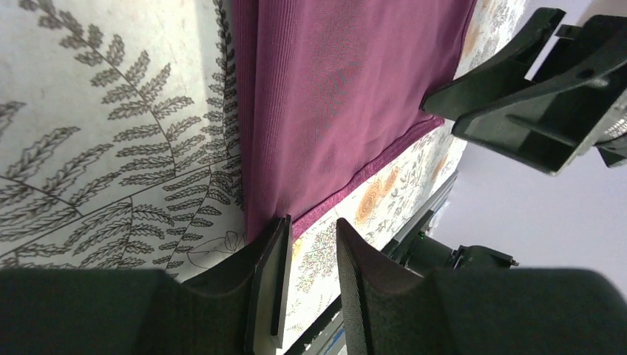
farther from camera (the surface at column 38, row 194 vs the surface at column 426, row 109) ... the surface at column 426, row 109
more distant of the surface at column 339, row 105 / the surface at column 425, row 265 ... the surface at column 425, row 265
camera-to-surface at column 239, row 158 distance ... 11.1 cm
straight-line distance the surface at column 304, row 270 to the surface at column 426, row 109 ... 16.0 cm
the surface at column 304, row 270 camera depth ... 20.6 cm
